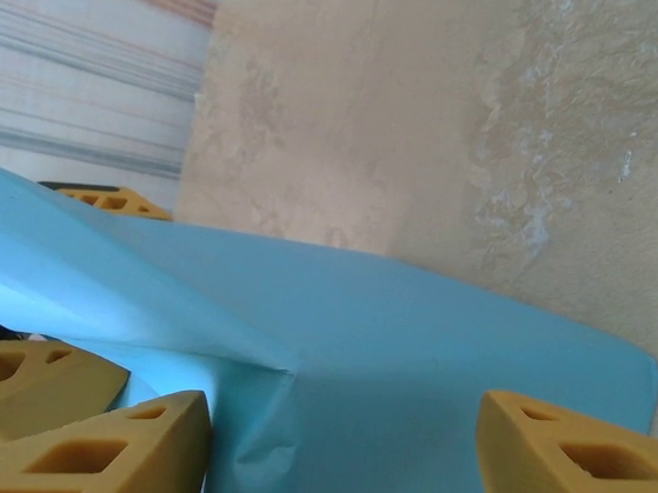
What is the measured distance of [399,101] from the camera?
282 mm

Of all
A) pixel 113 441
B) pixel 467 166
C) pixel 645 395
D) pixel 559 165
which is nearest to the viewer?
pixel 113 441

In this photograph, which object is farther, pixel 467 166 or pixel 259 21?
pixel 259 21

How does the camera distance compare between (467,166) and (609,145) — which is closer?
(609,145)

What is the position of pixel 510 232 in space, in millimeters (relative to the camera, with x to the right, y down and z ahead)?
(83, -6, 209)

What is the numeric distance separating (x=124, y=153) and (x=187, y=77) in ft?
0.459

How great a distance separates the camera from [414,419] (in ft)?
0.306

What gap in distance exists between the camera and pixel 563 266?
0.187 metres

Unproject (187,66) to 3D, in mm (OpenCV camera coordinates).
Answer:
(-198, -253, 653)

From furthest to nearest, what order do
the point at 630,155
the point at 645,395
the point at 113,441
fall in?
the point at 630,155 > the point at 645,395 > the point at 113,441

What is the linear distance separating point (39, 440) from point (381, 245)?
0.225 m

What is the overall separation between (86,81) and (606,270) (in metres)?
0.639

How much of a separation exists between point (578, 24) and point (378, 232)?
5.83 inches

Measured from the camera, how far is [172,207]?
2.346 feet

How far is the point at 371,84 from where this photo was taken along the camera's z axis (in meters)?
0.308

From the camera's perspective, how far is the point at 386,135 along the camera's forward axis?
290mm

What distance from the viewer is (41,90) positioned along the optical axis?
58.2 centimetres

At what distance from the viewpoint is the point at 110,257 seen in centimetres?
8.4

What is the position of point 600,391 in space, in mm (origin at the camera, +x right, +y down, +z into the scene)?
(81, 43, 134)

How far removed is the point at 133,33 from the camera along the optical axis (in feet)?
1.994

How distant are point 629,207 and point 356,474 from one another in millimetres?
146

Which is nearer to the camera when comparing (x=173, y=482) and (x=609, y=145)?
(x=173, y=482)

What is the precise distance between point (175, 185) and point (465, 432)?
0.670m
